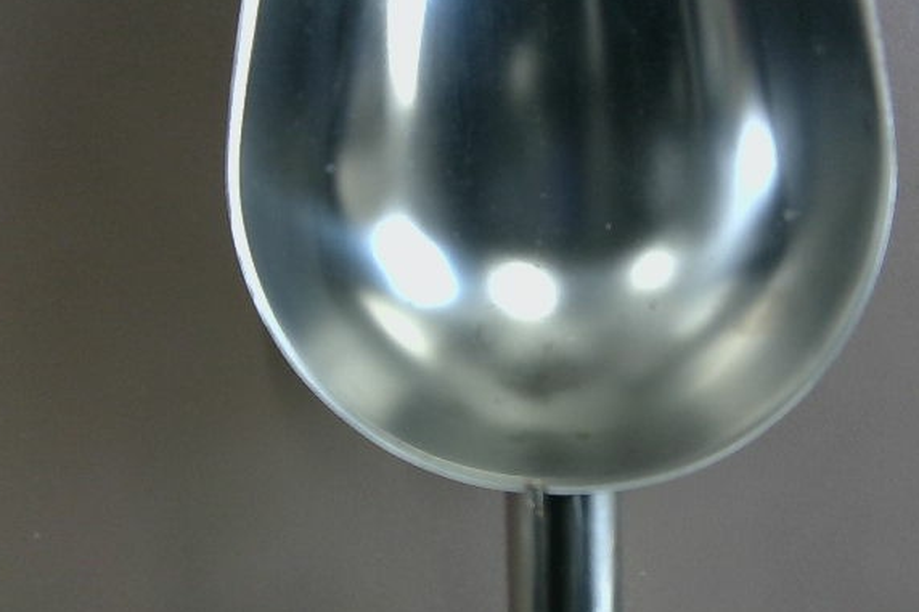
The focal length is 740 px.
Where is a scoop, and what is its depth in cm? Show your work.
Position in the image: (561, 156)
Opposite edges: (245, 273), (876, 273)
Span in pixels = 876 - 245 = 631 px
Real span ≈ 10.6 cm
Distance = focal length · real span / span in pixels = 740 · 10.6 / 631 = 12.4 cm
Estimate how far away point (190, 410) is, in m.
0.172
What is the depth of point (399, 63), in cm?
12.3
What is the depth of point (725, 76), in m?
0.126
